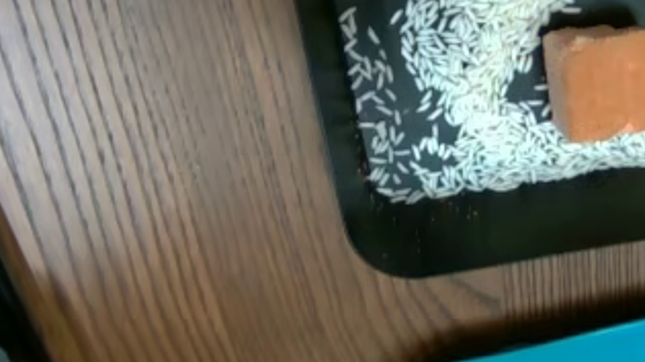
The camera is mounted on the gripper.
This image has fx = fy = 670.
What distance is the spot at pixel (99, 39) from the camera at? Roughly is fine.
approximately 247 mm
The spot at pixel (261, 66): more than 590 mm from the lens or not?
no
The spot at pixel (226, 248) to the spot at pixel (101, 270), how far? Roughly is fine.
approximately 55 mm
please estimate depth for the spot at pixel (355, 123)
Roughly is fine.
approximately 253 mm
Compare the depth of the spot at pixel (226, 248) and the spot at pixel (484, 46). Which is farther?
the spot at pixel (226, 248)
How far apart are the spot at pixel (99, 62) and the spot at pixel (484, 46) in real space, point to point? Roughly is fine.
approximately 141 mm
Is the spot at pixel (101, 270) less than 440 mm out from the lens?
yes
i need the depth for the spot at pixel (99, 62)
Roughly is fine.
approximately 251 mm
